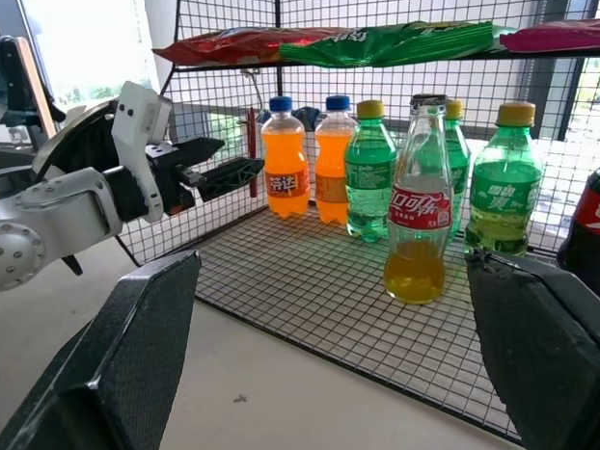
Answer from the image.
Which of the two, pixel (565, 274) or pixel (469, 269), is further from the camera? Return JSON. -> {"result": "pixel (469, 269)"}
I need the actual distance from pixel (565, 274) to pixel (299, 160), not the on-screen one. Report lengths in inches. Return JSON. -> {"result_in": 17.0}
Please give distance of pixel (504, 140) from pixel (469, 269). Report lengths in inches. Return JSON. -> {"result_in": 11.3}
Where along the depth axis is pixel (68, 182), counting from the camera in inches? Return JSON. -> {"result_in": 11.3}
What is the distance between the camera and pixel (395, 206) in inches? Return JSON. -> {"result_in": 12.5}
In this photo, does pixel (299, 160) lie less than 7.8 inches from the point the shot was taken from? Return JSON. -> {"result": false}
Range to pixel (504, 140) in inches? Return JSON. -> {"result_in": 13.3}
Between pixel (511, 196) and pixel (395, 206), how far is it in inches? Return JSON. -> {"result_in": 4.4}
